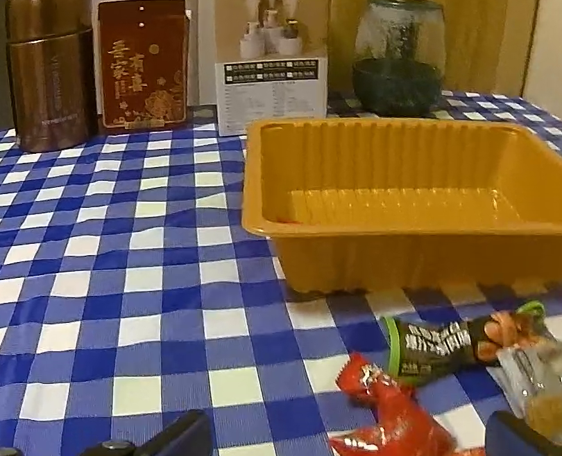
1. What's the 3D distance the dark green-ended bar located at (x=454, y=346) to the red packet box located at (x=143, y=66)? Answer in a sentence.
The distance from the dark green-ended bar located at (x=454, y=346) to the red packet box located at (x=143, y=66) is 49.4 cm.
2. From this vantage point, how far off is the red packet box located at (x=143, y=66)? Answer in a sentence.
From where the picture was taken, the red packet box located at (x=143, y=66) is about 59.5 cm away.
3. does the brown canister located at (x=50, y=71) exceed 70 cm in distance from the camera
Nope
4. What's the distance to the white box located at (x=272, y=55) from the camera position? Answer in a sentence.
From the viewpoint of this photo, the white box located at (x=272, y=55) is 58.5 cm away.
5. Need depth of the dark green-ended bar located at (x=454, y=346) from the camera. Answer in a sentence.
The depth of the dark green-ended bar located at (x=454, y=346) is 27.2 cm.
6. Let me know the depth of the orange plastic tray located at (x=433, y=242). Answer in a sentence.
In camera coordinates, the orange plastic tray located at (x=433, y=242) has a depth of 31.7 cm.
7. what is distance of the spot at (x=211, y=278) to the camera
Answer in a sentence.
The spot at (x=211, y=278) is at a depth of 36.7 cm.
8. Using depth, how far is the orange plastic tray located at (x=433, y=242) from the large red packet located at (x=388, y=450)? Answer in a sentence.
The large red packet located at (x=388, y=450) lies at a distance from the orange plastic tray located at (x=433, y=242) of about 15.3 cm.
